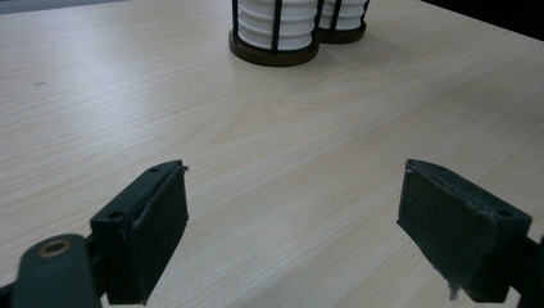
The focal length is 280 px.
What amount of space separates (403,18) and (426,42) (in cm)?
8.9

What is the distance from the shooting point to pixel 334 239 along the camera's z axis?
6.21 inches

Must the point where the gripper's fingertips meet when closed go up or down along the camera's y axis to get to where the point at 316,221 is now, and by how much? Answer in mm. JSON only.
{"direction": "down", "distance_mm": 32}

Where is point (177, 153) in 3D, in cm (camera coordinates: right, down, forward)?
(-6.7, -0.1, 19.8)

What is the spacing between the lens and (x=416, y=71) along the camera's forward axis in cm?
31.1

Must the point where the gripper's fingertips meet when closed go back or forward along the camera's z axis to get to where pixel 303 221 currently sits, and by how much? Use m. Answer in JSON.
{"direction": "forward", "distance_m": 0.052}

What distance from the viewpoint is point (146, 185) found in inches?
3.01

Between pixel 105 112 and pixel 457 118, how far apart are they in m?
0.30

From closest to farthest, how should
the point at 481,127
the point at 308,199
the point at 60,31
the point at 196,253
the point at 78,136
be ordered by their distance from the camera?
the point at 196,253, the point at 308,199, the point at 78,136, the point at 481,127, the point at 60,31

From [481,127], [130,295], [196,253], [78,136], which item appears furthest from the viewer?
[481,127]

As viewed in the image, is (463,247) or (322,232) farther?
(322,232)

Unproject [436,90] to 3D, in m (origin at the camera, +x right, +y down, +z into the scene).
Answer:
(0.169, -0.066, 0.285)

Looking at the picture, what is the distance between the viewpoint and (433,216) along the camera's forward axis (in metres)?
0.08

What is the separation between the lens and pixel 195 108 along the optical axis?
0.775 feet

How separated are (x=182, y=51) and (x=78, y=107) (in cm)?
12.4

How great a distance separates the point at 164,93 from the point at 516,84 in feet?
1.22

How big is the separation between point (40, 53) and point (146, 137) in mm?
189

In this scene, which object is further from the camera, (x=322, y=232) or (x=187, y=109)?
(x=187, y=109)

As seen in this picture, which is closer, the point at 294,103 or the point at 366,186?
the point at 366,186

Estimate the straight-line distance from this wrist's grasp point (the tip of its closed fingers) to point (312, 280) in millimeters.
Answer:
64

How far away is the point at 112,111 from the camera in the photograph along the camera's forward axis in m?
0.23

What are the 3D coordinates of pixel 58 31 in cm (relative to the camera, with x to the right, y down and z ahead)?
(-25.0, -14.4, 32.2)

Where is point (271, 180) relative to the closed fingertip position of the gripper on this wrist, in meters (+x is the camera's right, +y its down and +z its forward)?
(-0.010, 0.010, 0.072)

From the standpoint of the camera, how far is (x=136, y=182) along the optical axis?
0.08 m

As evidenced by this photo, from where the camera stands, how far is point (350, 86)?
278 millimetres

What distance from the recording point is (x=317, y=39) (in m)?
0.31

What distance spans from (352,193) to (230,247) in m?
0.09
